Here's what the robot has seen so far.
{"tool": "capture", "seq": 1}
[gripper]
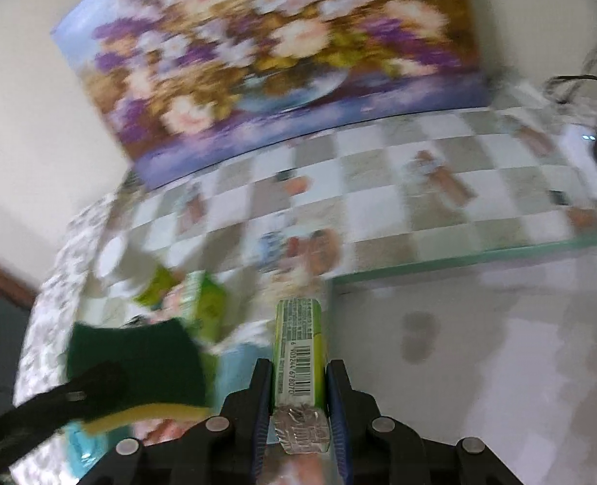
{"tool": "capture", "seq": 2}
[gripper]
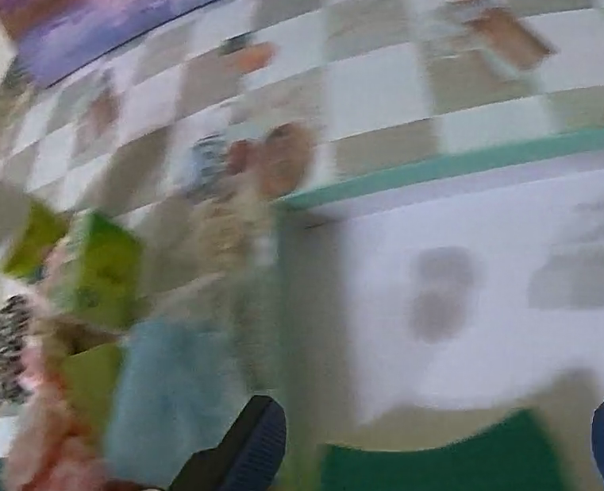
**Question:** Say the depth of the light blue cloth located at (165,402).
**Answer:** 0.210 m

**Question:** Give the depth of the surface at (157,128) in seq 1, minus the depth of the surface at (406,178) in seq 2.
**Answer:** 0.208 m

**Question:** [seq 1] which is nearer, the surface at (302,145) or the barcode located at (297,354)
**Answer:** The barcode located at (297,354)

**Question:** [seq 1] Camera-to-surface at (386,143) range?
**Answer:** 0.363 m

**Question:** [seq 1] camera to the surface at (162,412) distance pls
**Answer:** 0.139 m

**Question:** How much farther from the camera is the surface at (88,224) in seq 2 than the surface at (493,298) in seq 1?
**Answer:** 0.062 m

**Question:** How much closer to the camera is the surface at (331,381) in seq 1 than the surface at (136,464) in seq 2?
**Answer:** 0.094 m

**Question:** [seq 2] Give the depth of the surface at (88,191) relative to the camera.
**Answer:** 0.368 m

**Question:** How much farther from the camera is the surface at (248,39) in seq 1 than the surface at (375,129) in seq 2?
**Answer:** 0.066 m

